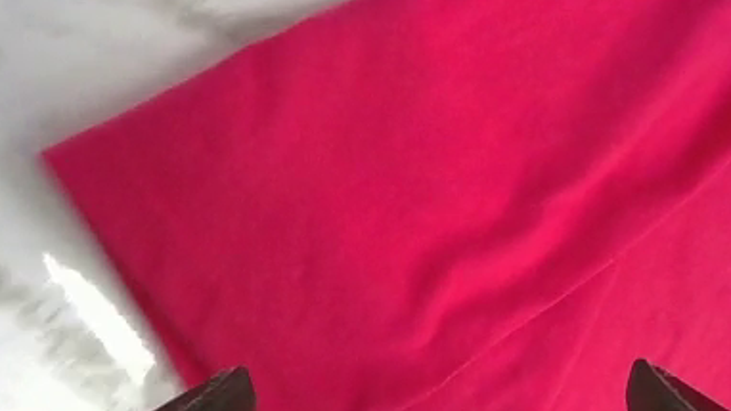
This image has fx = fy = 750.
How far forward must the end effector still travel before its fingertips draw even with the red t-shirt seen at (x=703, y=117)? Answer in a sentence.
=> Moving straight along its axis, the tool tip reaches the level of the red t-shirt after 15.8 cm.
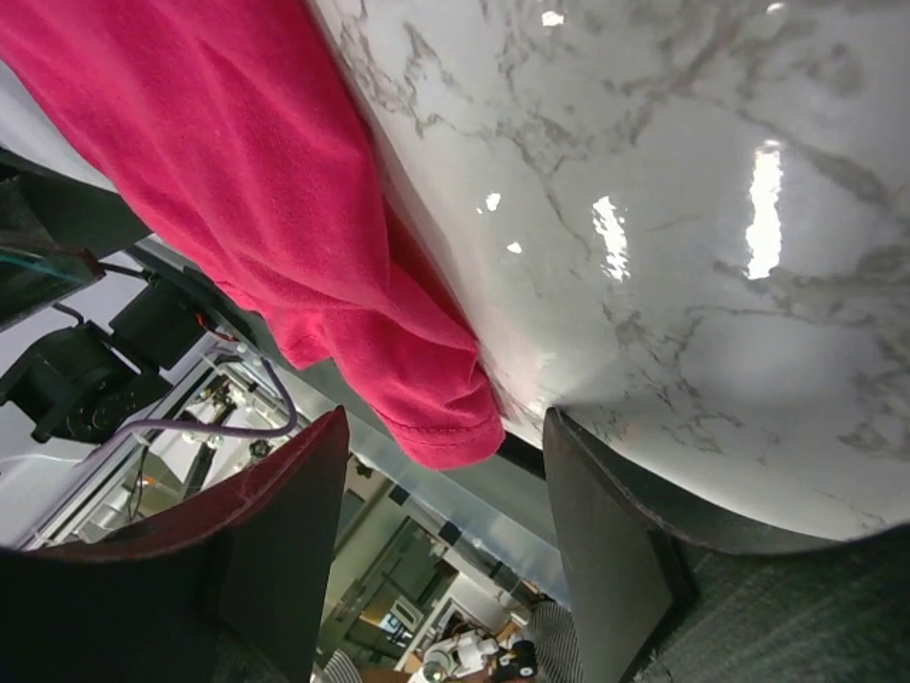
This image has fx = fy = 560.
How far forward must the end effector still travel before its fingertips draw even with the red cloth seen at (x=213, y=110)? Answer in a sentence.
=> Moving straight along its axis, the tool tip reaches the level of the red cloth after 1.8 cm.
